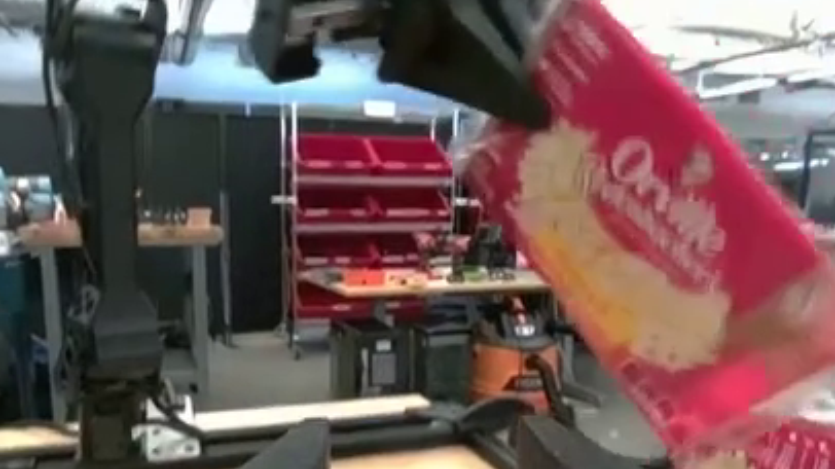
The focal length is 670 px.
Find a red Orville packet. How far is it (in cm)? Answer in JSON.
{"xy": [708, 301], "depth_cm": 24.2}
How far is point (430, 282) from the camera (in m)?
3.21
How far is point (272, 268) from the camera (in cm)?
456.7
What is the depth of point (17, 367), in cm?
263.3
